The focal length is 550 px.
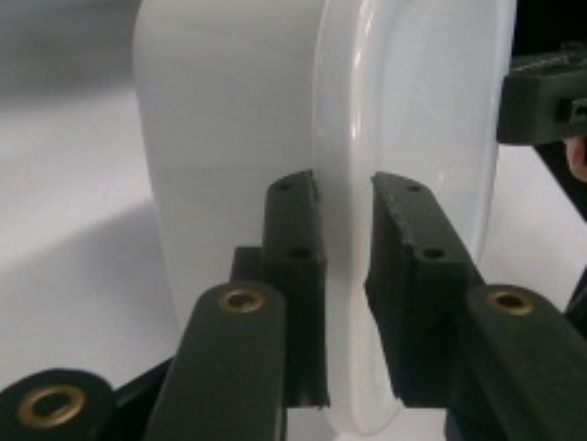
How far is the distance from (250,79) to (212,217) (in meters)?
0.045

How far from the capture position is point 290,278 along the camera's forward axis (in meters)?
0.081

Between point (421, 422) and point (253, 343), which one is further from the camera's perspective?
point (421, 422)

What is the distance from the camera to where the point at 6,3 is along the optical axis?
0.220m

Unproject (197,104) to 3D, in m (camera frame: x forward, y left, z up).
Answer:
(0.146, 0.025, 0.030)

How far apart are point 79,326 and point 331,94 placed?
12.2 centimetres

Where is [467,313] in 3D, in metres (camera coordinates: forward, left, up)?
(0.072, -0.023, -0.012)

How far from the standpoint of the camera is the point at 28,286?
0.177 meters

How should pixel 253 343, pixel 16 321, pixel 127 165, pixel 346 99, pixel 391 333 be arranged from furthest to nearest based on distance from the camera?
pixel 127 165, pixel 16 321, pixel 346 99, pixel 391 333, pixel 253 343

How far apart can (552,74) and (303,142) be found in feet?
0.349

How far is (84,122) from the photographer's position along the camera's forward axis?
0.220m

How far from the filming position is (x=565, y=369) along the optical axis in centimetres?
5.9

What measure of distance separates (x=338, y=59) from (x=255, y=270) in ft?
0.157

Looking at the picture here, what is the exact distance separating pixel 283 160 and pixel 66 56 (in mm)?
142

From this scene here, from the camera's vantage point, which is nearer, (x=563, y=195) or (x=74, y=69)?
(x=74, y=69)

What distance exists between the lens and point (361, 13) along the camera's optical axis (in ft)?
0.359

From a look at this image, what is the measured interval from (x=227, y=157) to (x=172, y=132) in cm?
2.2

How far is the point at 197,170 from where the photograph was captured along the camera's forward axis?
0.155 metres

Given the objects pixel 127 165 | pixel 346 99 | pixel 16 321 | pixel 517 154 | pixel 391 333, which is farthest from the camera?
pixel 517 154

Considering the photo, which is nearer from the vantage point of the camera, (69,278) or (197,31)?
(197,31)

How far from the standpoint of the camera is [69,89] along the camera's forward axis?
0.223m

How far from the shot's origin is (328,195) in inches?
4.67

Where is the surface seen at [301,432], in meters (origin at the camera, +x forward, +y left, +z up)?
(0.216, -0.003, -0.084)
